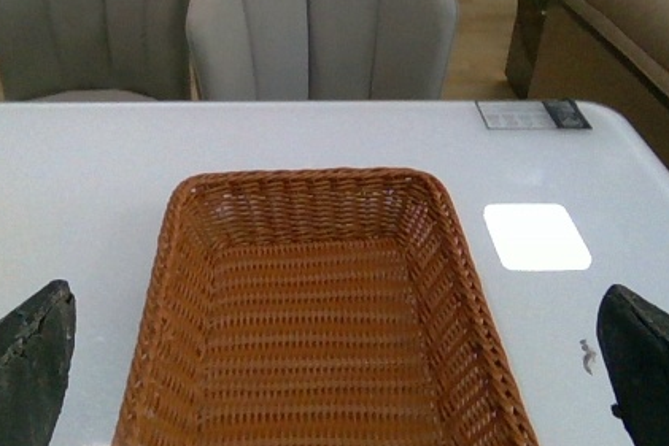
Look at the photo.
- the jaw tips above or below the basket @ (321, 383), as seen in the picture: above
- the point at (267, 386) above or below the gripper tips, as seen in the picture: below
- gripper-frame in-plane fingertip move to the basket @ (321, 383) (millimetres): right: 19, then down: 302
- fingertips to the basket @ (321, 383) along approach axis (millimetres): 241
